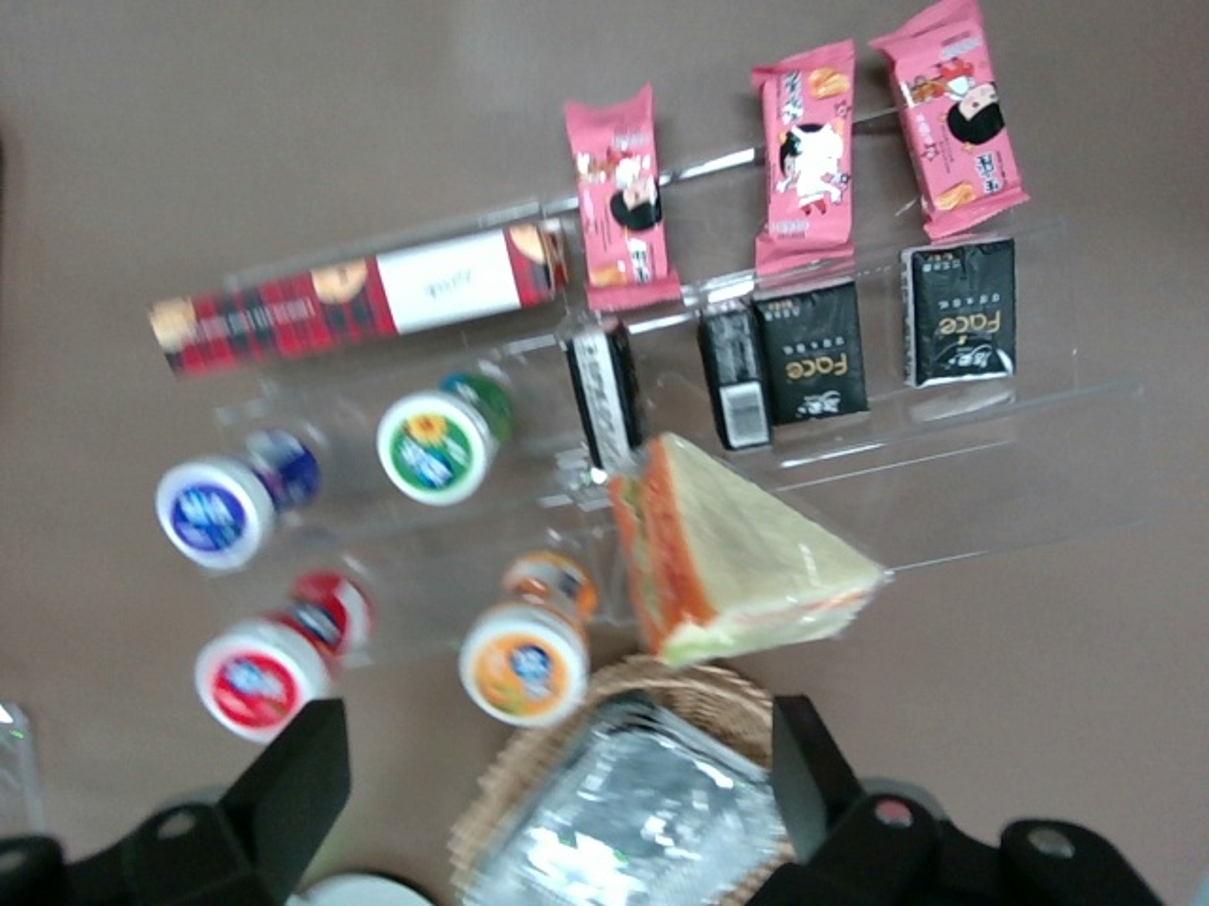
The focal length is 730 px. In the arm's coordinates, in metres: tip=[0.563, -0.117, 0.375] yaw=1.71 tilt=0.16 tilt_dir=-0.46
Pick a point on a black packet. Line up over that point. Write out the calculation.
Black packet: at (958, 291)
Going straight down, the gripper lands at: (637, 434)
Error right in the picture ~ 0.167 m
Error up in the picture ~ 0.073 m
Picture right, in the arm's axes = (cos(yaw), sin(yaw)) = (cos(1.71), sin(1.71)) = (-0.139, 0.990)
Picture up, in the arm's axes = (-sin(yaw), cos(yaw)) = (-0.990, -0.139)
Move = error right * picture right + error up * picture up = 0.167 * (-0.139, 0.990) + 0.073 * (-0.990, -0.139) = (-0.095, 0.155) m
Goal = tip + move = (0.563, -0.117) + (-0.095, 0.155) = (0.468, 0.038) m
Distance to move = sqrt((-0.095)**2 + 0.155**2) = 0.182 m
Lined up already (within 0.02 m)? 0.182 >= 0.02, so no
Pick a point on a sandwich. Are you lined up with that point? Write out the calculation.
Sandwich: at (737, 574)
Going straight down, the gripper lands at: (637, 434)
Error right in the picture ~ 0.047 m
Error up in the picture ~ -0.038 m
Picture right, in the arm's axes = (cos(yaw), sin(yaw)) = (cos(1.71), sin(1.71)) = (-0.139, 0.990)
Picture up, in the arm's axes = (-sin(yaw), cos(yaw)) = (-0.990, -0.139)
Move = error right * picture right + error up * picture up = 0.047 * (-0.139, 0.990) + (-0.038) * (-0.990, -0.139) = (0.031, 0.052) m
Goal = tip + move = (0.563, -0.117) + (0.031, 0.052) = (0.594, -0.065) m
Distance to move = sqrt(0.031**2 + 0.052**2) = 0.061 m
Lined up (within 0.02 m)? 0.061 >= 0.02, so no
